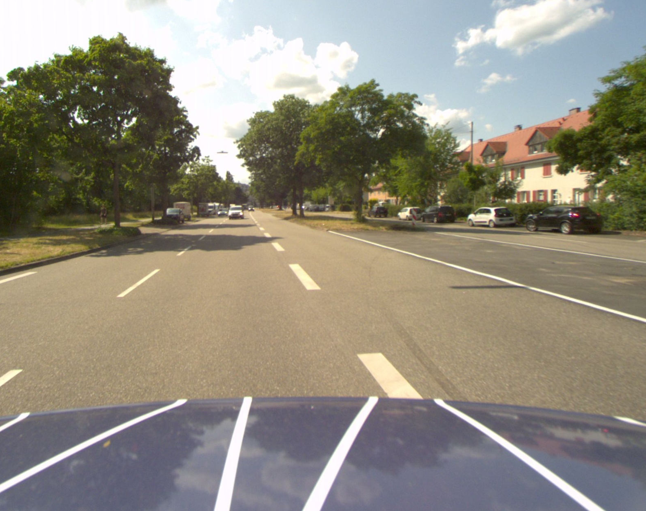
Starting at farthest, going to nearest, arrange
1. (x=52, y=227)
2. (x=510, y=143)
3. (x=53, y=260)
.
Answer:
(x=510, y=143) > (x=52, y=227) > (x=53, y=260)

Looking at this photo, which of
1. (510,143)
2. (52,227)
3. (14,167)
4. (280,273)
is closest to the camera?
(280,273)

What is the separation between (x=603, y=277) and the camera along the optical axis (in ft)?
30.3

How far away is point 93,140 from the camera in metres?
20.4

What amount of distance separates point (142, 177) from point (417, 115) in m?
22.7

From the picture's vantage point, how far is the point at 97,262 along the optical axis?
1143 cm

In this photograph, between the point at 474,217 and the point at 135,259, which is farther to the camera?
the point at 474,217

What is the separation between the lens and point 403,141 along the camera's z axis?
26316mm

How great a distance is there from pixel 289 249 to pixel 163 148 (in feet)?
73.2

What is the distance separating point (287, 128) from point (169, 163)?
1241cm

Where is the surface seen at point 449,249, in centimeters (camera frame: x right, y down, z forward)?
(411, -29, 1395)

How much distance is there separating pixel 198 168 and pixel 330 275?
62258mm

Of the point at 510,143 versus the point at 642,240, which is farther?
the point at 510,143

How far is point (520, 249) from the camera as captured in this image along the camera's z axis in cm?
1476

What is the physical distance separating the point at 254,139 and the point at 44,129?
2053 centimetres

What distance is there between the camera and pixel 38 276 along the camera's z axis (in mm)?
8758

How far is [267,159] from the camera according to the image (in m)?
41.3

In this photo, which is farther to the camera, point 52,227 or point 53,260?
point 52,227

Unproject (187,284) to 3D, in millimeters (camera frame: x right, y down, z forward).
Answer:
(-3044, 668, 7914)

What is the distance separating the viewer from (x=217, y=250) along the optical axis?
14.2m

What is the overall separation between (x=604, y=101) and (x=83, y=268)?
26255 mm

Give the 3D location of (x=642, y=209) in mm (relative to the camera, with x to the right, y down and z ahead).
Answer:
(15725, -2539, 22449)

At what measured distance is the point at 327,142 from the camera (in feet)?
85.2
